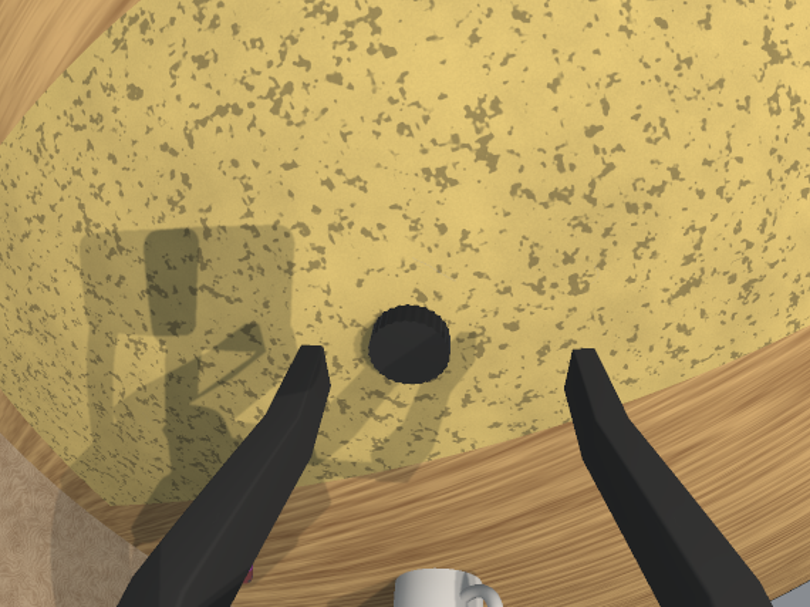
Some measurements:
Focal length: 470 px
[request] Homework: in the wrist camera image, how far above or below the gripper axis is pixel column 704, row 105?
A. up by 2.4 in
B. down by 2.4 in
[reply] A. up by 2.4 in
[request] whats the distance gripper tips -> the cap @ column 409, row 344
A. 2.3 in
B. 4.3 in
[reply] A. 2.3 in
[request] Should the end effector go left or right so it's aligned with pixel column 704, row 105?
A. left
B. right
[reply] B. right
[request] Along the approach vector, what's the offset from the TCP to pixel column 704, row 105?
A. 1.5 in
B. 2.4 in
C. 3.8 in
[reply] B. 2.4 in
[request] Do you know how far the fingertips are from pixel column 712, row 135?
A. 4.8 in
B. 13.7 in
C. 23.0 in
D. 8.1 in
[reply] A. 4.8 in
